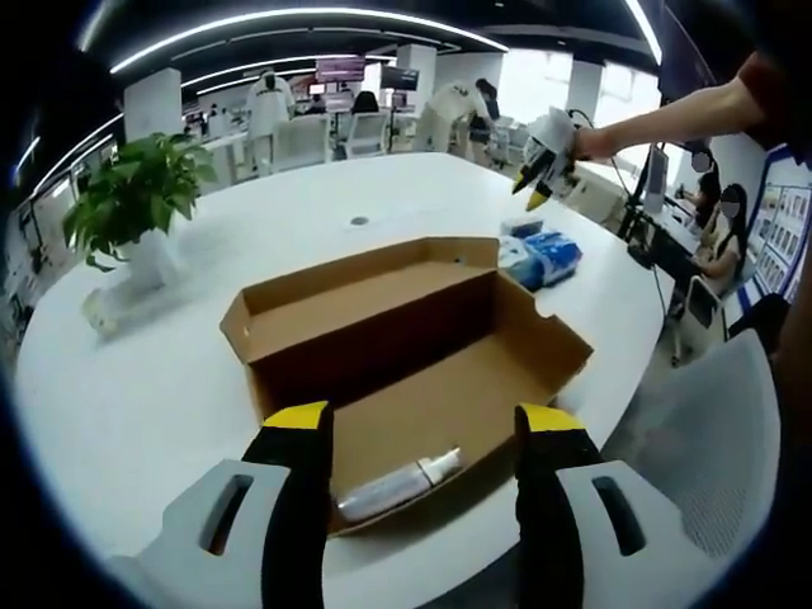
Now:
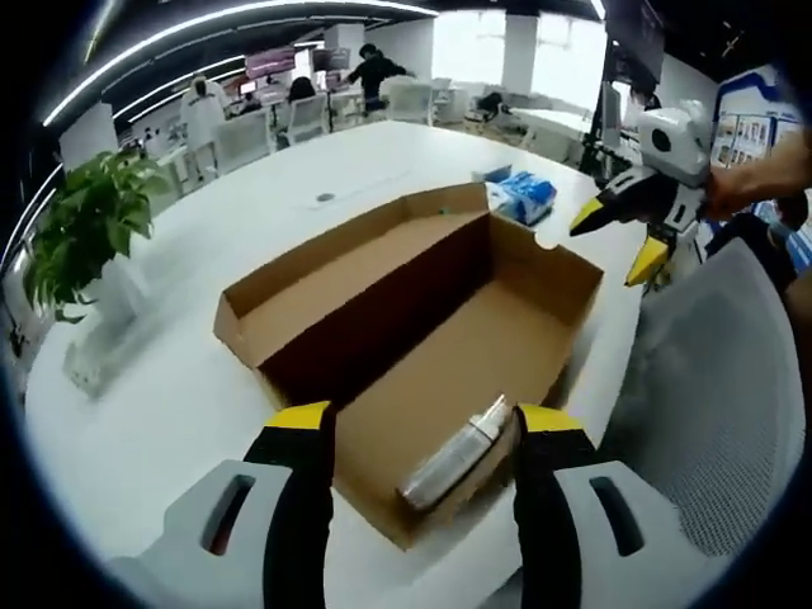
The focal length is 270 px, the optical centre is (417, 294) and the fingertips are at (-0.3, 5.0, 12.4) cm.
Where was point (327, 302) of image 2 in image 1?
[332, 322]
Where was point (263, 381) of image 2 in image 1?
[250, 377]
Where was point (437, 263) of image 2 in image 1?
[440, 307]
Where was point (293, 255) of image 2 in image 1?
[314, 272]
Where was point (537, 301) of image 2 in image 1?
[528, 363]
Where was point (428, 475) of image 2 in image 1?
[365, 495]
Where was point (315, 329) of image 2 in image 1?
[314, 342]
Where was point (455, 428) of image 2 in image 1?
[407, 464]
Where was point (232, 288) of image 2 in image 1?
[251, 288]
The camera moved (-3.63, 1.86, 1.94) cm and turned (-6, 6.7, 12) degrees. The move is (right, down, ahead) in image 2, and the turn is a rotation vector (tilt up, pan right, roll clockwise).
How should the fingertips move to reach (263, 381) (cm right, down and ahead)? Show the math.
Match in image 1: (250, 377)
Lens distortion: too large to triangulate
Estimated depth ≈ 15.6 cm
Right of the camera ≈ -10.6 cm
Down from the camera ≈ 6.0 cm
Offset = (right, down, depth) - fingertips = (-10.6, 6.0, 15.6) - (-0.3, 5.0, 12.4) = (-10.3, 1.0, 3.2) cm
Would the fingertips close on that exact spot? no
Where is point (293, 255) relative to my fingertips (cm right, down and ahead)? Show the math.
Match in image 1: (314, 272)
Lens distortion: too large to triangulate
Estimated depth ≈ 31.0 cm
Right of the camera ≈ -15.6 cm
Down from the camera ≈ -4.9 cm
Offset = (right, down, depth) - fingertips = (-15.6, -4.9, 31.0) - (-0.3, 5.0, 12.4) = (-15.3, -9.9, 18.6) cm
Would the fingertips close on that exact spot? no
